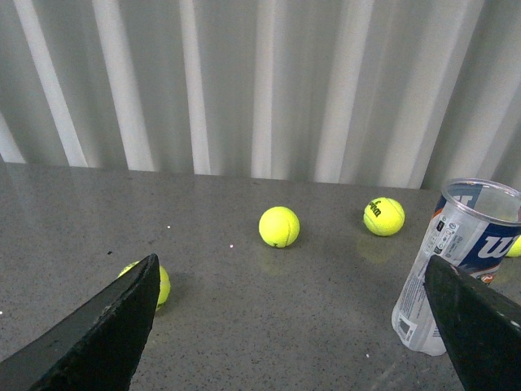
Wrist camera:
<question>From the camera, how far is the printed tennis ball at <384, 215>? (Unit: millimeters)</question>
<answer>~557 mm</answer>
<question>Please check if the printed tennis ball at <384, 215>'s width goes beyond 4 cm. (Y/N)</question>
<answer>Y</answer>
